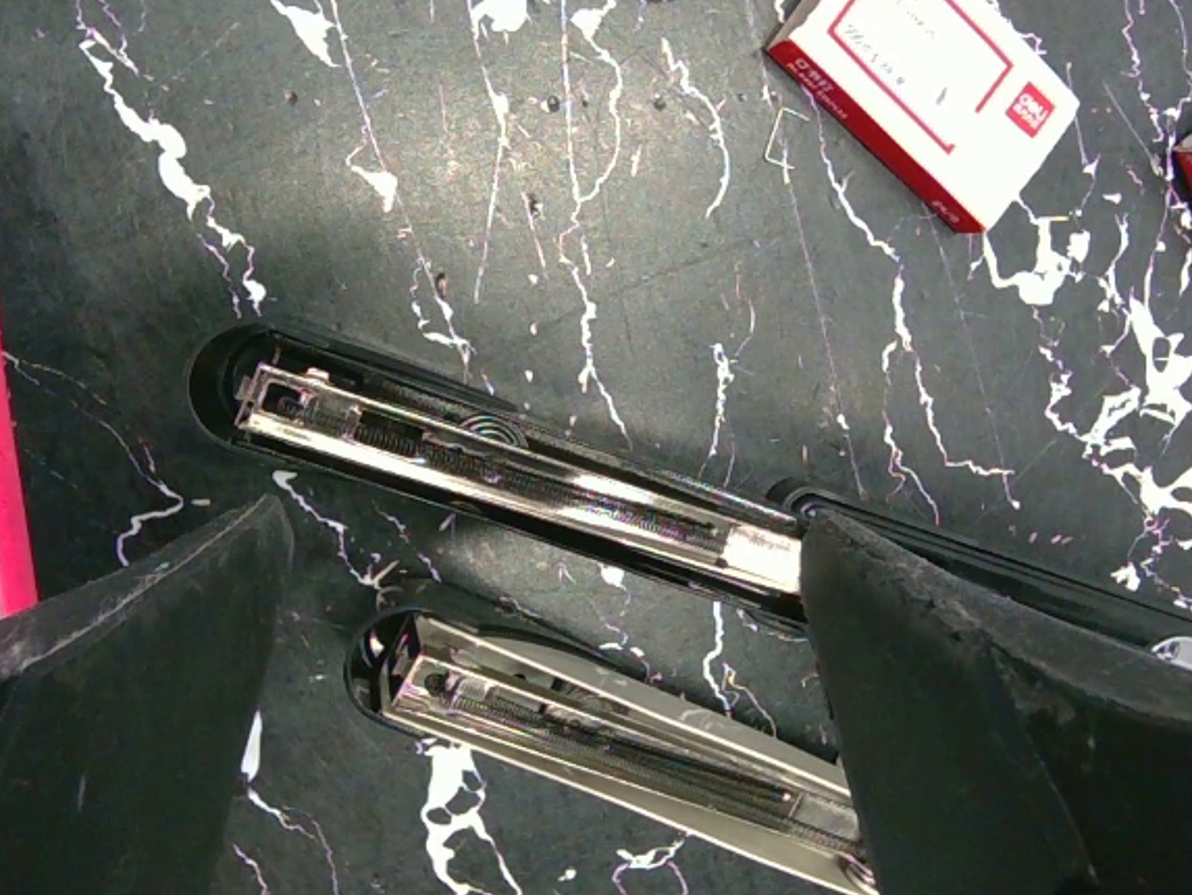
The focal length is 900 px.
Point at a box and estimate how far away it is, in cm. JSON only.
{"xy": [895, 42], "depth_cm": 20.1}
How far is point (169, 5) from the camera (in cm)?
17.9
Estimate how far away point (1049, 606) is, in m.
0.238
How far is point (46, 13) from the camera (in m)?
0.174
